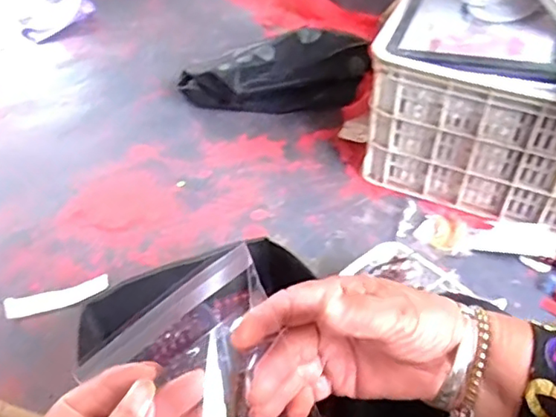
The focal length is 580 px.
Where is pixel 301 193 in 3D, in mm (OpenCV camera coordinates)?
(49, -31, 1205)

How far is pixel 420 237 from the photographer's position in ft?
3.584

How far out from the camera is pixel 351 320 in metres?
0.297

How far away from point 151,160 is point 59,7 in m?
0.836

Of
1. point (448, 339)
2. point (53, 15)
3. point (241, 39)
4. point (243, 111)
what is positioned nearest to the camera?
point (448, 339)

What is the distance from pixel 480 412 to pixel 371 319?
0.335ft

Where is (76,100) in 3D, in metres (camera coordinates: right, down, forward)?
(-0.509, -0.272, 1.446)

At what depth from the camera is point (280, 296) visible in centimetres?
33.3

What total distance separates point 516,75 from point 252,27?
2.894ft

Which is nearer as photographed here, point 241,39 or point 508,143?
point 508,143

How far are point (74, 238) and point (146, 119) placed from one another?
1.324 ft

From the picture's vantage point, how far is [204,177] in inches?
49.51

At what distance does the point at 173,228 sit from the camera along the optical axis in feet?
3.776

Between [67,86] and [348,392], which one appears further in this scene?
[67,86]

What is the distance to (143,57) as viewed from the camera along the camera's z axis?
153.5 cm

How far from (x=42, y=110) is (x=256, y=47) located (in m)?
0.562

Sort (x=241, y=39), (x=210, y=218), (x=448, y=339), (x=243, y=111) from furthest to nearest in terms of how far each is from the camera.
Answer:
(x=241, y=39)
(x=243, y=111)
(x=210, y=218)
(x=448, y=339)

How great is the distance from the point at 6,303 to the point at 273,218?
0.511 m

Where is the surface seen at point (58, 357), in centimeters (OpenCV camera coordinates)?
(-35.8, 24.2, 93.5)

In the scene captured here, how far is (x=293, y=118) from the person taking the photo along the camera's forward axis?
1.401m

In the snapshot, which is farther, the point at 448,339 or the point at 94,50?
the point at 94,50

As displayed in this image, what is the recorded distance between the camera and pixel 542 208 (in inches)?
42.04

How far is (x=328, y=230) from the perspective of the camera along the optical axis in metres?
1.122
